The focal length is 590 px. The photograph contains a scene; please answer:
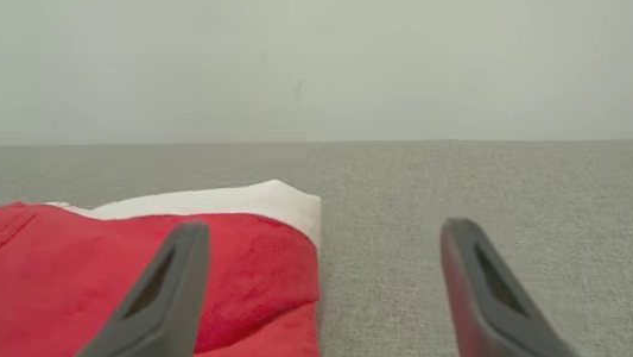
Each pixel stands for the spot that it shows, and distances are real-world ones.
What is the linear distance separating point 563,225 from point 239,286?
0.194 metres

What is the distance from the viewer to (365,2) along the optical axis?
22.46 inches

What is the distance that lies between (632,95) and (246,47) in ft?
1.275

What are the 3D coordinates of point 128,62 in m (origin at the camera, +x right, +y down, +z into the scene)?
(-0.200, -0.123, 0.640)

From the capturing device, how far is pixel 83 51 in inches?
25.38

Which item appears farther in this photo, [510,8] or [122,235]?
[510,8]

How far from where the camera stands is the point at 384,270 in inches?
11.50

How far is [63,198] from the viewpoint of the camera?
1.295 feet

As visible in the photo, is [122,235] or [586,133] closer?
[122,235]

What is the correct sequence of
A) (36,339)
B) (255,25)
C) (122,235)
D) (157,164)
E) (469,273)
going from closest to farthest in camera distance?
(469,273), (36,339), (122,235), (157,164), (255,25)

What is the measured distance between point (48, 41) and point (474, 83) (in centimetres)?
45.4

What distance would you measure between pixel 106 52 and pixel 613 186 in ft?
1.698

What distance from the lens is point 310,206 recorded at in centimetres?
25.8

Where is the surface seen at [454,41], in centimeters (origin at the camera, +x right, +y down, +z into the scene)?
(13.5, -13.4, 57.0)

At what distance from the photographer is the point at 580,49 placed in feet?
1.808

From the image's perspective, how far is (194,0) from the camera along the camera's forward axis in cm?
60.0

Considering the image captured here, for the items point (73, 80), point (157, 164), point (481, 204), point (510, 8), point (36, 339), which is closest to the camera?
point (36, 339)

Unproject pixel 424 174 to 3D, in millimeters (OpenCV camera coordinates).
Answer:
(73, -3, 388)

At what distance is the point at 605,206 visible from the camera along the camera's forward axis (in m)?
0.334

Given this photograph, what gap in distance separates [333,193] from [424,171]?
67mm

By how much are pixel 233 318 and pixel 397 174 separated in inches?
7.83

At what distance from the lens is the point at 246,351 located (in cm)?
21.3

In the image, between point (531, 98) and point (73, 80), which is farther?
point (73, 80)
